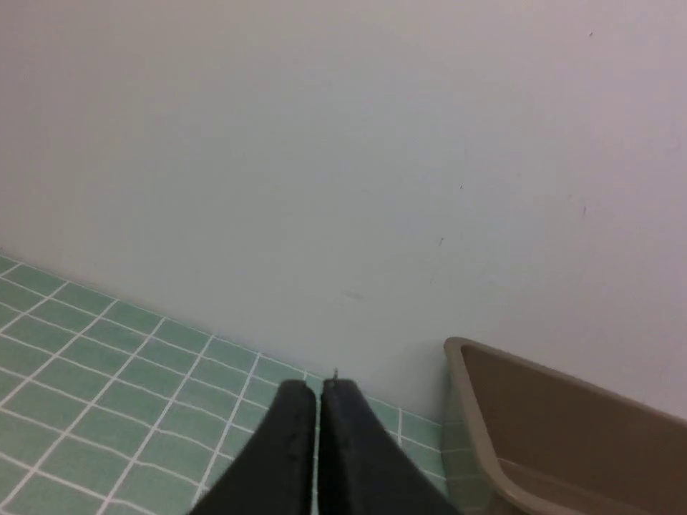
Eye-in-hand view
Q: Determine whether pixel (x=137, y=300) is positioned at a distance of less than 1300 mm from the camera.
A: Yep.
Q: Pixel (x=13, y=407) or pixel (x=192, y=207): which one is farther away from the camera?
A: Pixel (x=192, y=207).
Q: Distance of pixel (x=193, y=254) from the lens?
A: ~600 mm.
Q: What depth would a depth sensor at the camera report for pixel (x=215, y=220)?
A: ~587 mm.
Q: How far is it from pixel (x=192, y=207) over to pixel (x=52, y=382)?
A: ~195 mm.
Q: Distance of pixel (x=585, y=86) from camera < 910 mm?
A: Yep.
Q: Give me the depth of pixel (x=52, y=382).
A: ~476 mm.
